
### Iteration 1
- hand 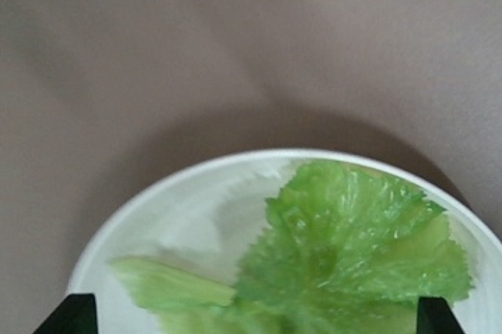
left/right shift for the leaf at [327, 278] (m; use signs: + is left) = -0.03
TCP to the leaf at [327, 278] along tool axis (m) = 0.09

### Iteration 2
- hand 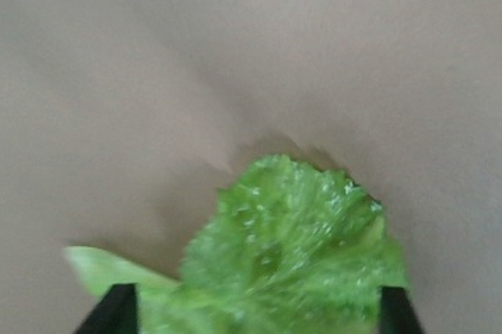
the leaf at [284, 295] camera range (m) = 0.27
